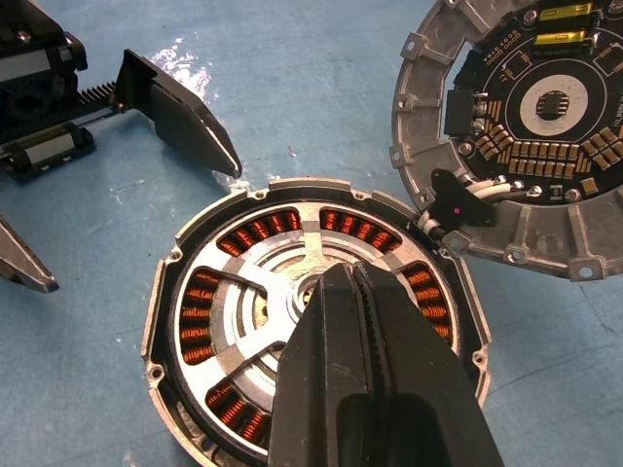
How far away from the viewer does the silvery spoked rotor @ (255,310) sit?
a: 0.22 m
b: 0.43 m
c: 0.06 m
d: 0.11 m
d
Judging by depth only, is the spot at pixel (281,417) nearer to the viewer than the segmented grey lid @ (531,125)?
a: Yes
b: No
a
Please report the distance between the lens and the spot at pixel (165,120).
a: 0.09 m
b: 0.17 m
b
